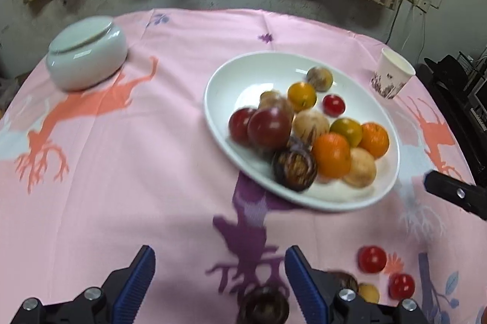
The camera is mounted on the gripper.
[request] will need to grip the dark round fruit located at x=270, y=126, how wide is it
[centimeters] Round it. Number only.
[reply] 4
[request] Estimate the distance between the camera and the paper cup. [centimeters] Round it. Number only.
[reply] 26
[request] Can you estimate how far the dark round fruit located at x=270, y=126 is from the paper cup located at x=393, y=72? [centimeters] Round it. Number only.
[reply] 29
